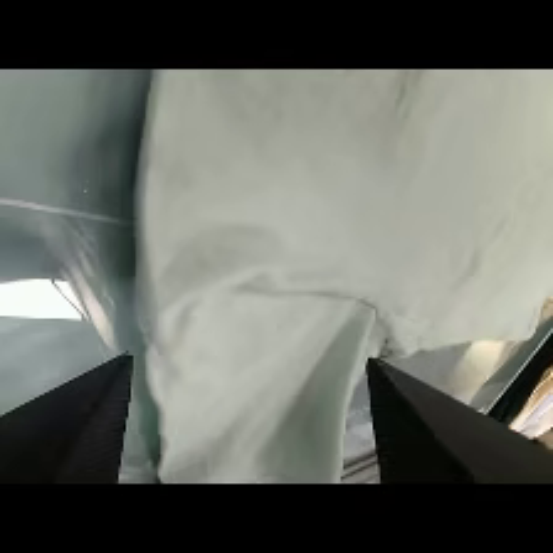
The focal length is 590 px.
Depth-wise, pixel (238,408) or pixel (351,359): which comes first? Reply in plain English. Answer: The nearer to the camera, of pixel (238,408) and pixel (351,359), is pixel (238,408).
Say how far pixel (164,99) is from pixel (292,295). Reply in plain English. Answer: The distance of pixel (164,99) from pixel (292,295) is about 129 mm.
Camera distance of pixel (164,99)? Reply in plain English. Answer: By my estimate, pixel (164,99) is 159 mm from the camera.
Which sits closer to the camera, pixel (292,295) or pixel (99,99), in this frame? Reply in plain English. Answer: Depth-wise, of pixel (292,295) and pixel (99,99), the nearer is pixel (99,99).
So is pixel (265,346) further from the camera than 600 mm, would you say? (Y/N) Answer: N
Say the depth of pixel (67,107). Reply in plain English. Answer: The depth of pixel (67,107) is 144 mm.
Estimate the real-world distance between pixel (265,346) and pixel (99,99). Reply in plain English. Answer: The vector from pixel (265,346) to pixel (99,99) has a length of 157 mm.
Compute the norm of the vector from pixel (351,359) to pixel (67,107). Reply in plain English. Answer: The vector from pixel (351,359) to pixel (67,107) has a length of 248 mm.
